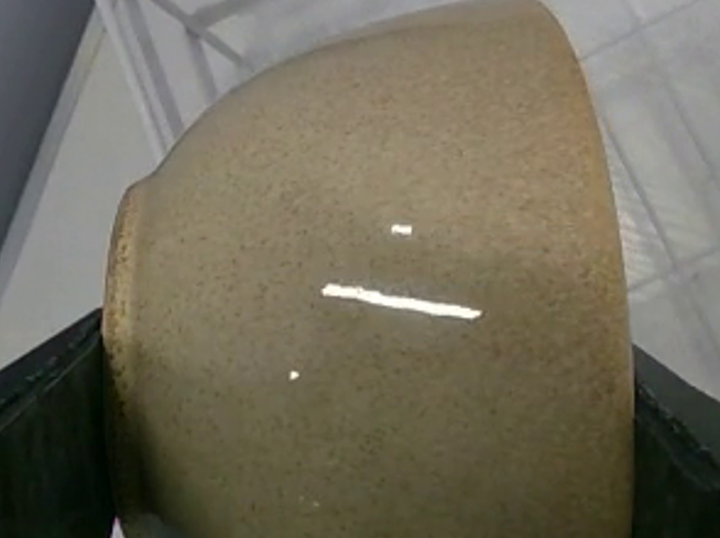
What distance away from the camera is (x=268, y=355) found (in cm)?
11.1

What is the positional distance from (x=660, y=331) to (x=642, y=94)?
9.8 centimetres

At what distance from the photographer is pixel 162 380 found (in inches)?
4.66

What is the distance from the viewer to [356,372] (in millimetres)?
107

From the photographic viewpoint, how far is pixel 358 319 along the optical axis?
107 millimetres

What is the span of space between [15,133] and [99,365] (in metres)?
0.38

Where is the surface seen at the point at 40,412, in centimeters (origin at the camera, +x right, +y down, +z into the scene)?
(-3.5, 1.6, 10.8)

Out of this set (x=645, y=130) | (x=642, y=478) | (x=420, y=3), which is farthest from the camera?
(x=420, y=3)

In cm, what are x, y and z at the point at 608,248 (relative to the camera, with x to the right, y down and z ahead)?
(2.8, -0.2, 10.6)

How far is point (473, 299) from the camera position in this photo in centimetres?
10.4

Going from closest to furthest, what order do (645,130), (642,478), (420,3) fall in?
(642,478) → (645,130) → (420,3)

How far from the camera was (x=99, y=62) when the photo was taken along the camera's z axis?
1.503ft

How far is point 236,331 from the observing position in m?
0.11

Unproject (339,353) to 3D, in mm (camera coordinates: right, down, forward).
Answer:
(-2, 9, 108)

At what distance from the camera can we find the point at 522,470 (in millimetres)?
103

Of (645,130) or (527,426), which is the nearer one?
(527,426)

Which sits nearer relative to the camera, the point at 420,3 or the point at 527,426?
the point at 527,426

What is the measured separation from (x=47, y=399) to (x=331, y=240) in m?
0.04

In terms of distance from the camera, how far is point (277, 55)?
0.43 meters

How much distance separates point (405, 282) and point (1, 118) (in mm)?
412

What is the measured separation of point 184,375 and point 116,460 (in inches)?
0.81
